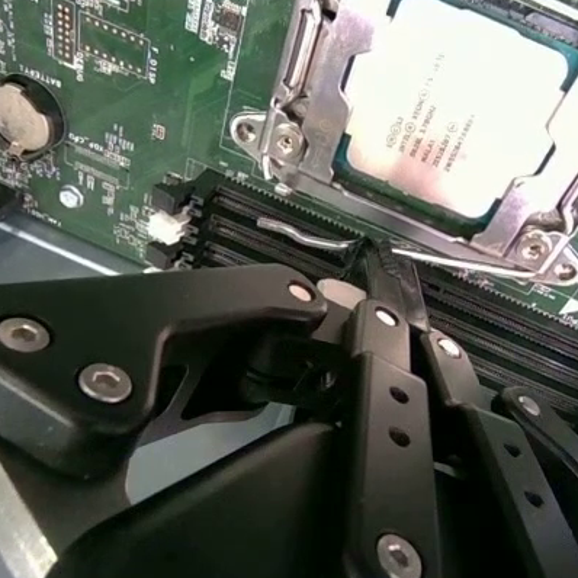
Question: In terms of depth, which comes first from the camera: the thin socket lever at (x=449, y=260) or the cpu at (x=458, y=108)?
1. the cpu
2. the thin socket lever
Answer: 1

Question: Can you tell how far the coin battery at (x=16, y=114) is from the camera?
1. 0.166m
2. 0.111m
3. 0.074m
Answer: 1

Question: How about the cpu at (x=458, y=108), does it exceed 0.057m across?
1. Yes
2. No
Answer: 2

